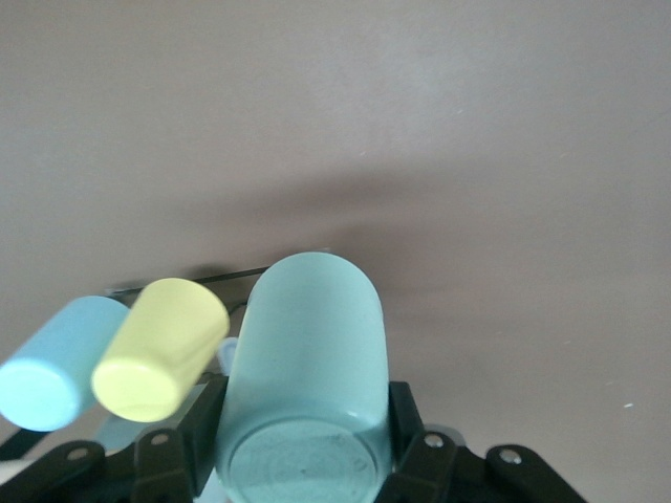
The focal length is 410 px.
**Horizontally speaking, does the blue cup seen at (45, 377) need to move left or right to be in the middle of the image? Answer in JSON.**
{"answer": "right"}

**To move the blue cup seen at (45, 377) onto the spot where the yellow cup seen at (169, 337) is, which way and how far in camera left/right, up/down and forward/back? (Unit: centimeters) Count left and down and forward as positive. Answer in JSON.**
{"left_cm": -8.1, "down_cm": -2.6, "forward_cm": 0.9}

**I'm curious, is the yellow cup seen at (169, 337) wider than 4 cm? Answer in JSON.**
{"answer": true}

